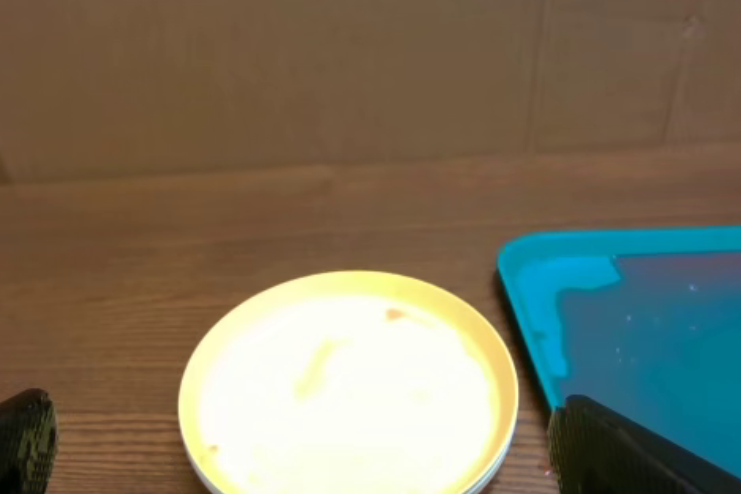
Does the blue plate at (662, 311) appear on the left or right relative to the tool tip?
right
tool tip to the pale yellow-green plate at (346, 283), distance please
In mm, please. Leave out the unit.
271
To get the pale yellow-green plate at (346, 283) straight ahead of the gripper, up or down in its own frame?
down
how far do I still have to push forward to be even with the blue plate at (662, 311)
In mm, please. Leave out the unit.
211
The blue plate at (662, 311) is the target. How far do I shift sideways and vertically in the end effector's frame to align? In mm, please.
237 to the right, 121 down
